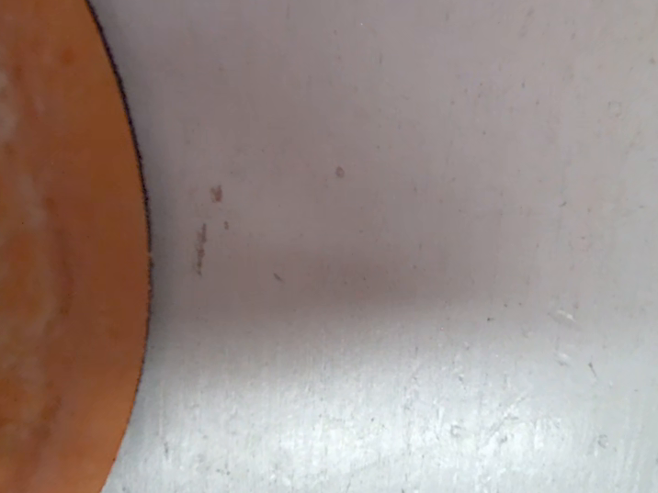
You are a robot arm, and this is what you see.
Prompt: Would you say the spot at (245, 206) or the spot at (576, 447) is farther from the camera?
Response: the spot at (576, 447)

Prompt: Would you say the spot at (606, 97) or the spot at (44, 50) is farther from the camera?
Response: the spot at (606, 97)

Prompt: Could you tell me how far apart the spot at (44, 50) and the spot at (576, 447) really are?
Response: 146 millimeters

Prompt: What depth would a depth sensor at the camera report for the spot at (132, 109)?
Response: 128 millimeters

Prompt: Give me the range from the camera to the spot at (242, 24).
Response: 128 millimeters

